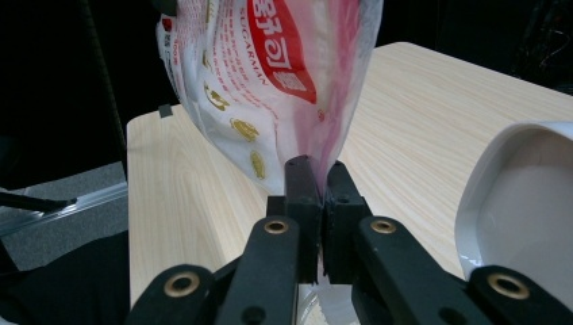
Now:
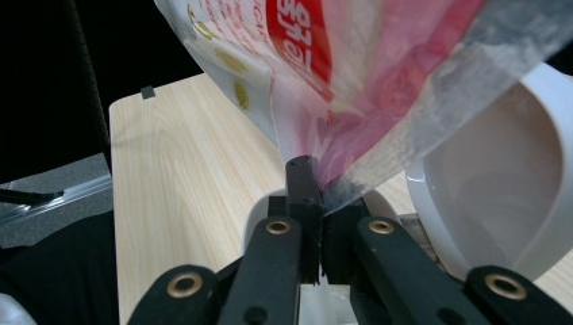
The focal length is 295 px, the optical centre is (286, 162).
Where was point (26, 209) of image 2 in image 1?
[40, 215]
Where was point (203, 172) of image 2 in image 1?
[220, 199]
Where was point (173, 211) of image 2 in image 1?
[189, 242]
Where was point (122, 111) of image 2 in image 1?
[139, 129]
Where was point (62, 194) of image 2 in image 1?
[75, 201]
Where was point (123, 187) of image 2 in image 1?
[139, 212]
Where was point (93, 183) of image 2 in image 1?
[107, 191]
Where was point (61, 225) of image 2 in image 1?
[72, 233]
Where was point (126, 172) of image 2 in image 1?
[142, 195]
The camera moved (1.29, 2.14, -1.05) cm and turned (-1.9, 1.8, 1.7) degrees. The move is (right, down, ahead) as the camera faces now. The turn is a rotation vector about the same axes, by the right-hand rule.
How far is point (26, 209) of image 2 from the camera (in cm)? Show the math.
Same point in image 1: (40, 215)
Lens distortion: small
With the camera's turn undone = (40, 215) rotated by (1.9, -1.8, -1.7) degrees = (27, 214)
Parallax in y = 214 − 209 = 5 px, too small to triangulate
Depth ≈ 122.0 cm
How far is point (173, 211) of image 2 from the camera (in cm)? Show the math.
Same point in image 1: (189, 242)
Lens distortion: small
With the camera's turn undone = (189, 242) rotated by (1.9, -1.8, -1.7) degrees = (182, 235)
Parallax in y = 235 − 211 = 24 px
Pixels from centre = 235 − 162 = 73 px
Depth = (focal length × move down − pixels from centre × move ahead) ÷ parallax = (295 × 2.14 − 73 × (-1.05)) ÷ 24 = (631.3 − (-76.65)) ÷ 24 = 707.95 ÷ 24 = 29.5 cm
